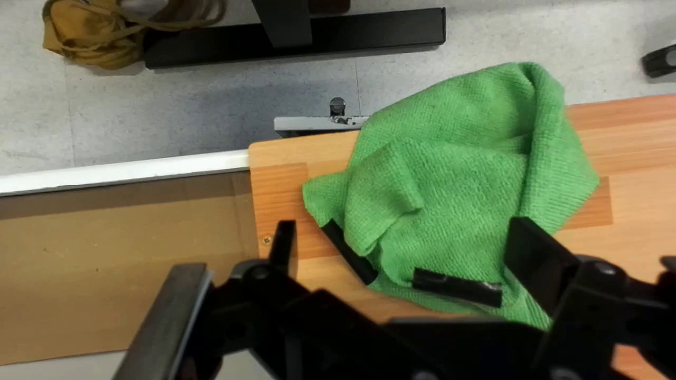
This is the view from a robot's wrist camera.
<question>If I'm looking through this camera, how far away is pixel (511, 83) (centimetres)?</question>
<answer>23.9 cm</answer>
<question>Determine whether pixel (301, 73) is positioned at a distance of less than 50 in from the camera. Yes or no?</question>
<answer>Yes</answer>
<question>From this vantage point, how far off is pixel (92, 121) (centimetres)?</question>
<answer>81.8 cm</answer>
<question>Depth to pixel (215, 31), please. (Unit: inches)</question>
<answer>30.8 in</answer>
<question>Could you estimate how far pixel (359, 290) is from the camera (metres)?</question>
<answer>0.251 m</answer>
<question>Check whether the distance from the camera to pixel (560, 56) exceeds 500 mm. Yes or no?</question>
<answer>Yes</answer>
